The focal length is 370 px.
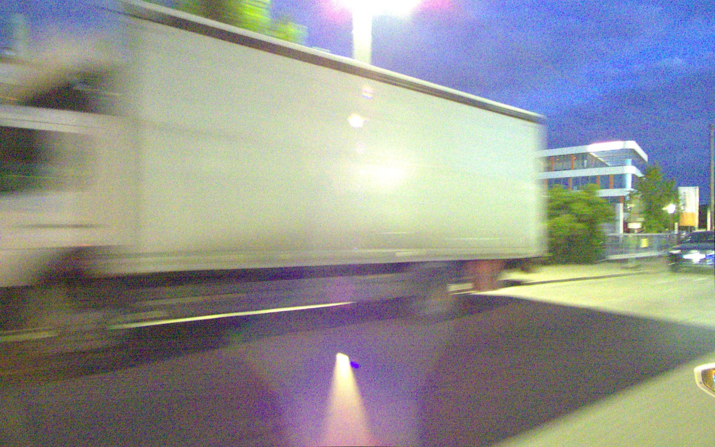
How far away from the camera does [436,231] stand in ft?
20.0

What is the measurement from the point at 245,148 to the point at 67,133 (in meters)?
1.78

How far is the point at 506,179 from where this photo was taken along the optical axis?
7.01 m

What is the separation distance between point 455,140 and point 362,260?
8.84ft

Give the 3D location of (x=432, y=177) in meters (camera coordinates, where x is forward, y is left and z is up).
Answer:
(6.04, -1.19, 0.78)

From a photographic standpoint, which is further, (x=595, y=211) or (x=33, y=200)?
(x=595, y=211)

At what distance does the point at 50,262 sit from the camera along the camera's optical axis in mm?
3655

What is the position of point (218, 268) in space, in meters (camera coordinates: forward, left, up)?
(4.33, 1.67, -0.48)

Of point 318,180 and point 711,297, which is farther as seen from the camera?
point 711,297

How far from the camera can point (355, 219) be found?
17.4 feet

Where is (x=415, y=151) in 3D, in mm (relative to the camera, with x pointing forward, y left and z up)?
(5858, -873, 1153)

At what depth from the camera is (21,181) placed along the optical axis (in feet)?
11.9

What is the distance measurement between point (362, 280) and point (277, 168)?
1.99 metres

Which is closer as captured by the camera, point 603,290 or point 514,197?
point 514,197

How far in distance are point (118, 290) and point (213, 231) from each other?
115 centimetres

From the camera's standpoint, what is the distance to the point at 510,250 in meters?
7.00

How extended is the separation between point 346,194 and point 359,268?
1042mm

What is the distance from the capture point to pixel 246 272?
448 centimetres

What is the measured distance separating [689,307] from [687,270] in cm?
1109

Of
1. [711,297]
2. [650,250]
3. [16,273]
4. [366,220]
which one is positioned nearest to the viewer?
[16,273]

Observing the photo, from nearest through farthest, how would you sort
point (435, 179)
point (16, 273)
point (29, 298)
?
point (16, 273) → point (29, 298) → point (435, 179)

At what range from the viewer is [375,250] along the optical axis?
5.45 m

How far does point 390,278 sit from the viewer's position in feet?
18.7
